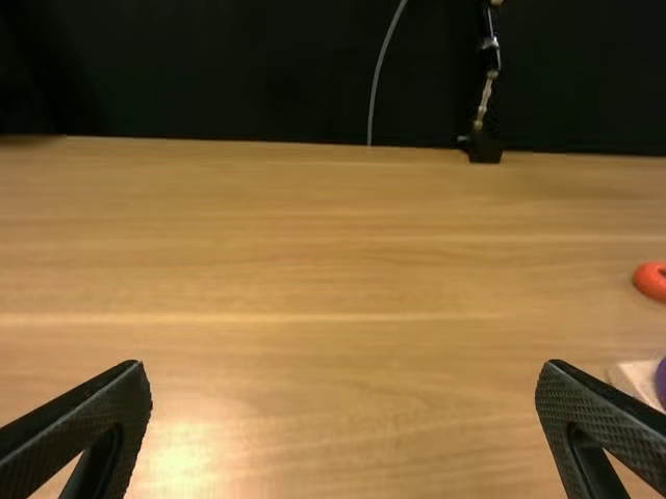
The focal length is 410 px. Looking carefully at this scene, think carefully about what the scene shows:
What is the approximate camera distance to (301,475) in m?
0.216

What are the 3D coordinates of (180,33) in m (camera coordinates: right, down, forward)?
(-0.200, -0.274, 0.517)

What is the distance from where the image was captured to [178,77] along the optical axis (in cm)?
54.4

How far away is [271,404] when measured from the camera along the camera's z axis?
0.249 meters

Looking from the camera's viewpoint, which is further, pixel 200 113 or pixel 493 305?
pixel 200 113

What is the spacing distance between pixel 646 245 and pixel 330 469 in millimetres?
416

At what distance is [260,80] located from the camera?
55.3 centimetres

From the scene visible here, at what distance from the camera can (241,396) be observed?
25.3cm

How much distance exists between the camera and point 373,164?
55.4cm

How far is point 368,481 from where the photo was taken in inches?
8.50

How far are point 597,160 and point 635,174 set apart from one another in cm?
5.5

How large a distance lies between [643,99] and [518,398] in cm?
58.9

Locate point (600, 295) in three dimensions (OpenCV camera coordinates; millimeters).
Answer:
(234, 43, 357)

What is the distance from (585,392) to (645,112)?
0.744 meters

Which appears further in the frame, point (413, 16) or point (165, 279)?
point (413, 16)

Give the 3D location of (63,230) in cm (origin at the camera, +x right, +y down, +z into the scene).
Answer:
(-25.9, -1.6, 38.3)

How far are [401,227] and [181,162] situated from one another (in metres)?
0.294

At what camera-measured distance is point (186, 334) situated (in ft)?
0.954

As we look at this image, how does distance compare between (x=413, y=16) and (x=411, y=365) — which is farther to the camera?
(x=413, y=16)

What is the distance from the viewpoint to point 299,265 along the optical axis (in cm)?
36.4

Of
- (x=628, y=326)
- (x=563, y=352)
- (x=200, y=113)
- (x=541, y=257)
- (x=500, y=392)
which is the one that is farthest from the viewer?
(x=200, y=113)

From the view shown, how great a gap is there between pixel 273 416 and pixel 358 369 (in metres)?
0.065

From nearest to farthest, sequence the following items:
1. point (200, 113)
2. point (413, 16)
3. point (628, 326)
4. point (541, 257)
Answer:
point (628, 326)
point (541, 257)
point (413, 16)
point (200, 113)
